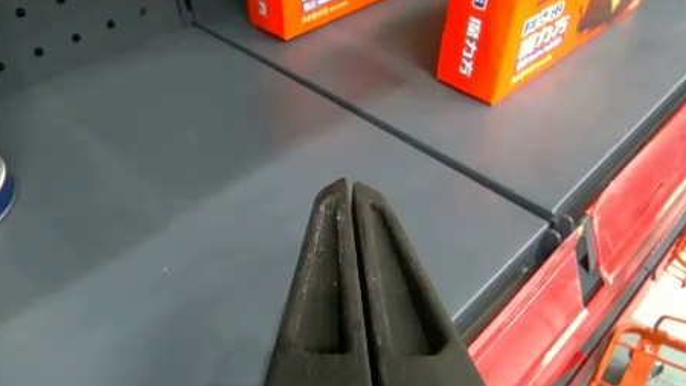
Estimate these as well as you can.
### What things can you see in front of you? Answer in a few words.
Shelves, two printed boxes, part of a round item, gripper fingers

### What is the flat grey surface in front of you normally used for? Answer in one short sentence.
It is a shelf, used for holding or displaying items.

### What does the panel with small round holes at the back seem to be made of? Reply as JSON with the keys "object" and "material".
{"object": "panel with holes", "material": "metal"}

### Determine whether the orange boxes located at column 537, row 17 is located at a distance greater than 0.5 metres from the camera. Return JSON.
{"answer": false}

